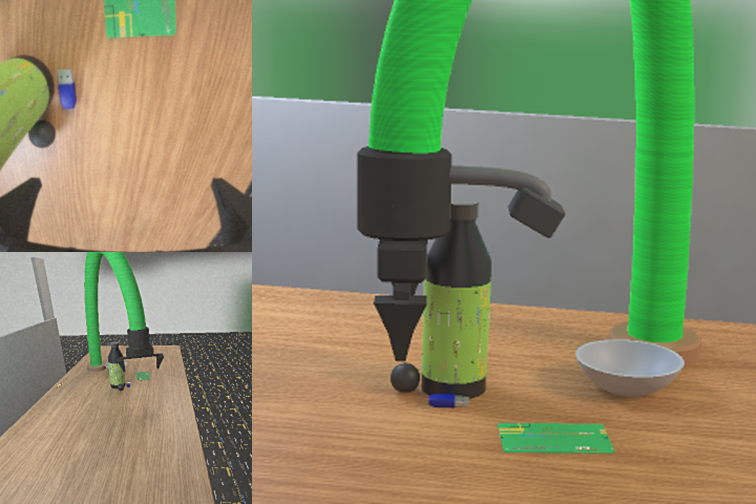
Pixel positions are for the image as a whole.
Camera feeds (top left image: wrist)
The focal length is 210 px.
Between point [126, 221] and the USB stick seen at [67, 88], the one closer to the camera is the USB stick seen at [67, 88].
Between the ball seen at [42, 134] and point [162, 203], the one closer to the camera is the ball seen at [42, 134].
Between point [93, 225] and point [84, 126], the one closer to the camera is point [84, 126].
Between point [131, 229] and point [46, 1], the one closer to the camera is point [46, 1].
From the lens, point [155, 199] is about 0.237 meters away.
